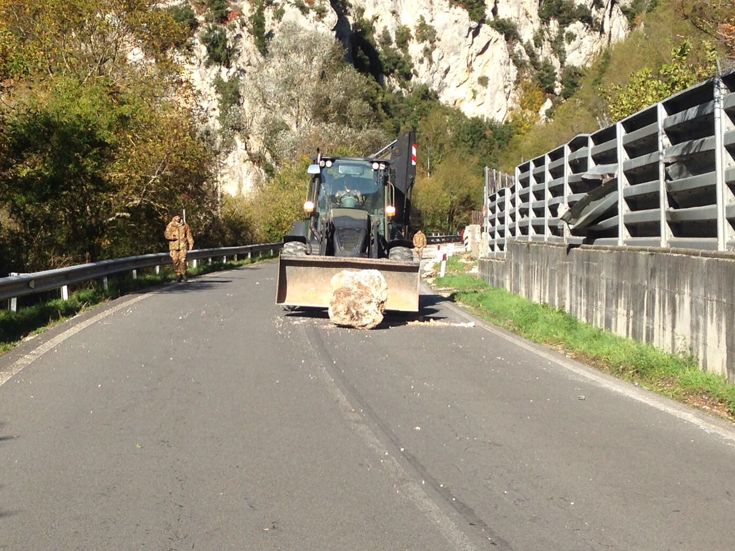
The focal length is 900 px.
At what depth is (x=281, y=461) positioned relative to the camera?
6272mm

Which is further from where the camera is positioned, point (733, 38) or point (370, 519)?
point (733, 38)

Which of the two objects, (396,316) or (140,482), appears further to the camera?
(396,316)

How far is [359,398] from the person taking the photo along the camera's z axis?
8488mm

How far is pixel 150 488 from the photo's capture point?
221 inches

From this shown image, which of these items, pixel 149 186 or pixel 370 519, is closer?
pixel 370 519

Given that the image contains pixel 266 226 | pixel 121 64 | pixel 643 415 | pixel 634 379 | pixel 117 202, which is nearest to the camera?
pixel 643 415

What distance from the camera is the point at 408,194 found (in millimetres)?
20173

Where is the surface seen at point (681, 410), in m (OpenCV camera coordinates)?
(2.85, 1.23, 8.22)

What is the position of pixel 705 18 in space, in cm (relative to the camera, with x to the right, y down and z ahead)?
(692, -525, 1863)

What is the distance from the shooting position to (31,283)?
14.5 m

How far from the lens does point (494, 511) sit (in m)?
5.32

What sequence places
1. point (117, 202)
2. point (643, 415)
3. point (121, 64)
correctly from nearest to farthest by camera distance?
1. point (643, 415)
2. point (117, 202)
3. point (121, 64)

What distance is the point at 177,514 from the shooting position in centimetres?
514

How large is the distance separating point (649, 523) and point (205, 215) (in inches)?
1334

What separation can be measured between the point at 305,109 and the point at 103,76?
36.3m

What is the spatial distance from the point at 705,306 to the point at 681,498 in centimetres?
397

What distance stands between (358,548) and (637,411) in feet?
14.1

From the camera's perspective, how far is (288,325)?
1368 cm

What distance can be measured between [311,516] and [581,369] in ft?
19.9

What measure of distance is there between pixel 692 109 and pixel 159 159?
20.0 metres

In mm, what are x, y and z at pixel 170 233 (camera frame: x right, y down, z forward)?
(-4939, -1062, 22543)

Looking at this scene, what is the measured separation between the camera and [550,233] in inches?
694
